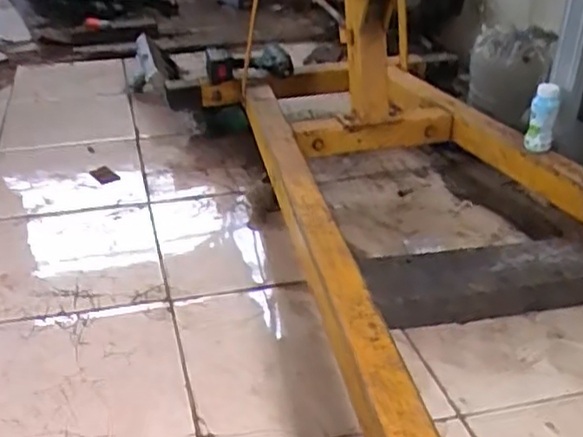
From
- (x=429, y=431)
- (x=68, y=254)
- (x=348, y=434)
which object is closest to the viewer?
(x=429, y=431)

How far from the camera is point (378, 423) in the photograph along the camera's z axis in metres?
0.813

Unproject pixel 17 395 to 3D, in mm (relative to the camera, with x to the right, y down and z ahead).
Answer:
(-435, 282, 1038)

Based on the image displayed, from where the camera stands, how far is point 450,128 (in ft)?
5.388

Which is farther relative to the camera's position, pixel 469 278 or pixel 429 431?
pixel 469 278

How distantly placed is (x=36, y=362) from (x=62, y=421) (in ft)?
0.420

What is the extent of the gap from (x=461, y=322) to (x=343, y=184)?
57.1cm

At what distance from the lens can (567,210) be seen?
136.6 centimetres

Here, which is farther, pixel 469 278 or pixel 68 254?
pixel 68 254

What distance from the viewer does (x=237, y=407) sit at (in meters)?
1.037

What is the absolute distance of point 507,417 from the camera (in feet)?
3.456

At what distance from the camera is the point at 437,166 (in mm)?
1711

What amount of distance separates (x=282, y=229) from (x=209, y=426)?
0.551 meters

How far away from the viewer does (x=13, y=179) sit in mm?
1589

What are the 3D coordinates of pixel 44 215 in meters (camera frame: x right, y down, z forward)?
(-0.554, -0.007, 1.474)

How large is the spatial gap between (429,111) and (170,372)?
85.9cm

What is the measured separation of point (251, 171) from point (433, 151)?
0.450 m

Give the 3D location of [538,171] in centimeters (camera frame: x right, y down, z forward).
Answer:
(48.4, -9.3, 136.6)

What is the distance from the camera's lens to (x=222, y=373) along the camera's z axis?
1116 millimetres

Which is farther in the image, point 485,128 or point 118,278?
point 485,128

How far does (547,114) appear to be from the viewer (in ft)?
4.509

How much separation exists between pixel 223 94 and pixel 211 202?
34.0 centimetres

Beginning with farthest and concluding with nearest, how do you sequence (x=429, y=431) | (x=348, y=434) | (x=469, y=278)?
1. (x=469, y=278)
2. (x=348, y=434)
3. (x=429, y=431)
